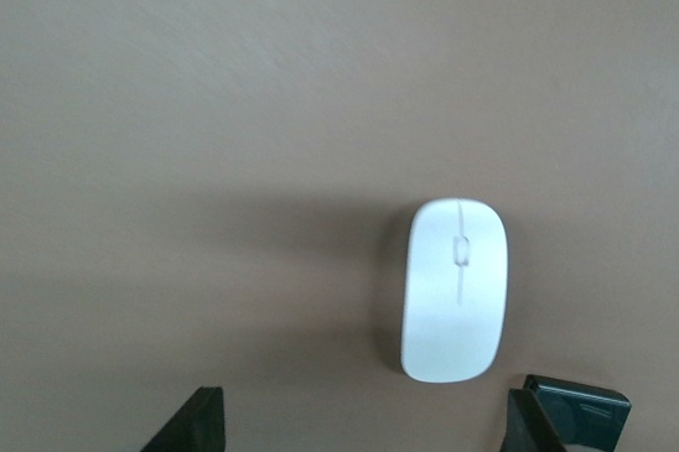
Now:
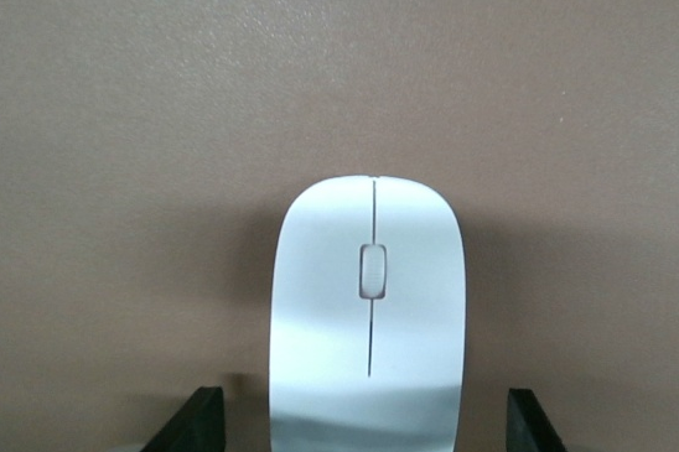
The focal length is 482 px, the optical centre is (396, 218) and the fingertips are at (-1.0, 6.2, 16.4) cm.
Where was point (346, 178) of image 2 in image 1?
[443, 200]
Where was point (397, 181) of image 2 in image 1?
[470, 202]
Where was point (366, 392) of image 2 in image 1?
[456, 313]
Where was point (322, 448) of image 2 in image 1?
[432, 345]
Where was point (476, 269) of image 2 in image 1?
[511, 248]
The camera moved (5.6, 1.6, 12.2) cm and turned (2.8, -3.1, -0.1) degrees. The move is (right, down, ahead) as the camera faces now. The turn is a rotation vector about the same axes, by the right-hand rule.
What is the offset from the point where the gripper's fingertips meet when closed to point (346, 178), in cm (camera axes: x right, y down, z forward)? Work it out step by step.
In image 1: (443, 200)
Lens distortion: small
Without the rotation = (443, 200) rotated by (-2.8, 3.1, 0.1) degrees = (469, 224)
Disparity in x = 469 - 346 = 123 px
Pixels from centre = 469 - 396 = 73 px
Depth = (focal length * move right - pixels from centre * move ahead) / disparity = (482 * 5.6 - 73 * 12.2) / 123 = (2699.2 - 890.6) / 123 = 1808.6 / 123 = 14.7 cm
Right of the camera = (x - centre x) * depth / focal length = (346 - 396) * 14.7 / 482 = -1.5 cm
Down from the camera = (y - centre y) * depth / focal length = (178 - 218) * 14.7 / 482 = -1.2 cm
Offset = (right, down, depth) - fingertips = (-1.5, -1.2, 14.7) - (-1.0, 6.2, 16.4) = (-0.5, -7.4, -1.7) cm
Would the fingertips close on that exact spot? no
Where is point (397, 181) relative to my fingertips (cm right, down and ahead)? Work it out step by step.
In image 1: (470, 202)
Lens distortion: small
Without the rotation = (470, 202) rotated by (-2.8, 3.1, 0.1) degrees = (497, 226)
Disparity in x = 497 - 397 = 100 px
Pixels from centre = 497 - 396 = 101 px
Depth = (focal length * move right - pixels from centre * move ahead) / disparity = (482 * 5.6 - 101 * 12.2) / 100 = (2699.2 - 1232.2) / 100 = 1467 / 100 = 14.7 cm
Right of the camera = (x - centre x) * depth / focal length = (397 - 396) * 14.7 / 482 = 0.0 cm
Down from the camera = (y - centre y) * depth / focal length = (181 - 218) * 14.7 / 482 = -1.1 cm
Offset = (right, down, depth) - fingertips = (0.0, -1.1, 14.7) - (-1.0, 6.2, 16.4) = (1.0, -7.3, -1.7) cm
Would the fingertips close on that exact spot? no
